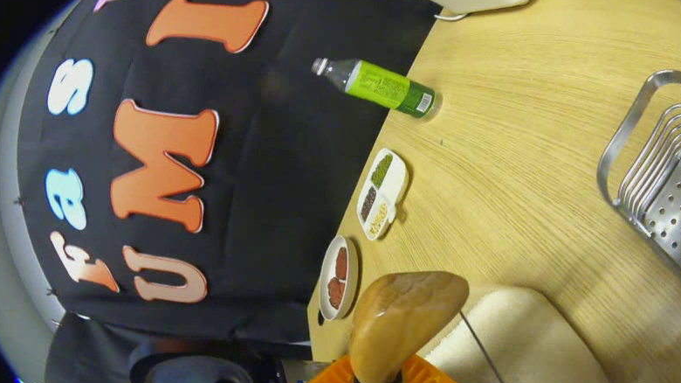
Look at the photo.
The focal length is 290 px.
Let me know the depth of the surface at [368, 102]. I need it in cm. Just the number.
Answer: 64.1
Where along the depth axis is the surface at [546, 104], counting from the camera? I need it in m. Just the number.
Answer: 0.210
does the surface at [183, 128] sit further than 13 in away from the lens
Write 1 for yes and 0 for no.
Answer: 1
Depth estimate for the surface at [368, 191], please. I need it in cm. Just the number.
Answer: 57.9
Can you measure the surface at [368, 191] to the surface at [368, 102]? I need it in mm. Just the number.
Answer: 248
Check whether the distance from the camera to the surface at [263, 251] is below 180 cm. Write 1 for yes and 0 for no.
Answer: 1
